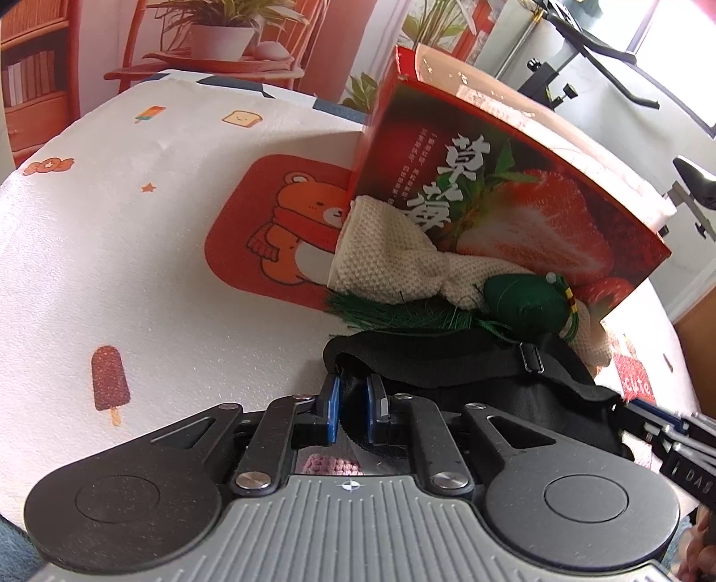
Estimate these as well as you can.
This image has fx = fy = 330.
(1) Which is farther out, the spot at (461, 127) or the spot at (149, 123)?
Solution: the spot at (149, 123)
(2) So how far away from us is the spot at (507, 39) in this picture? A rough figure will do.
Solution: 1001mm
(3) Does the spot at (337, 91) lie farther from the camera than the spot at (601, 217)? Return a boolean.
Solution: true
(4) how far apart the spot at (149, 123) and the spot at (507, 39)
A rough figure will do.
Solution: 1498mm
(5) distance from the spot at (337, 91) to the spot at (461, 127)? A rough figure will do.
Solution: 713mm
